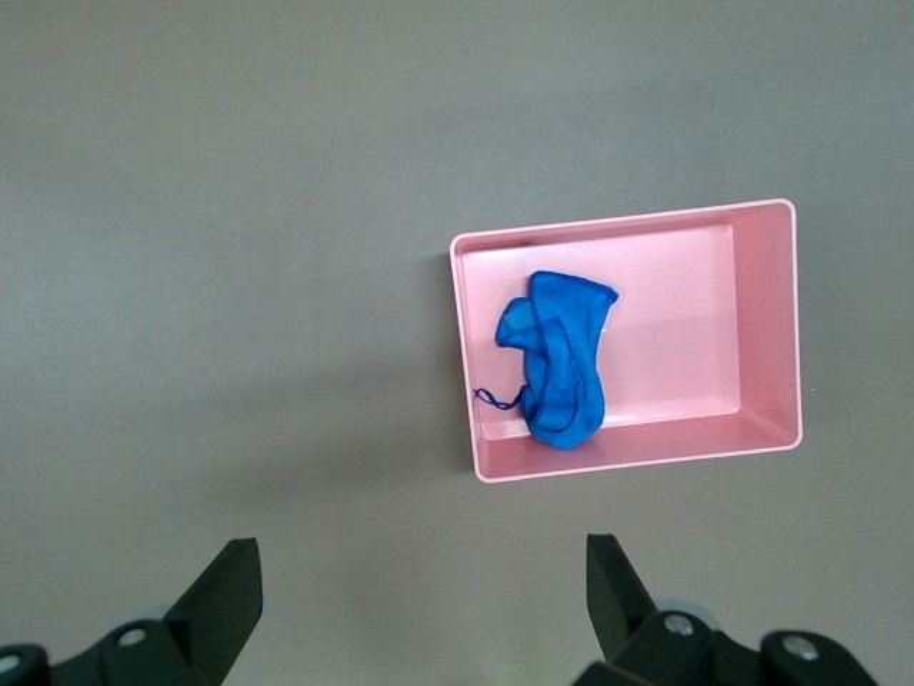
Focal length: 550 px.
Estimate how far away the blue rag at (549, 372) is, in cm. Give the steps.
Physical size ~ 17.2 cm
Edges: (530, 430), (582, 279)
Size in pixels = sqrt((582 - 530)**2 + (430 - 279)**2) = 160 px
Depth = focal length * physical size / size in pixels = 550 * 17.2 / 160 = 59.1 cm
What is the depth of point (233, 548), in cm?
14.3
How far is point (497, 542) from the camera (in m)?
0.654
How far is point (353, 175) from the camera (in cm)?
59.7
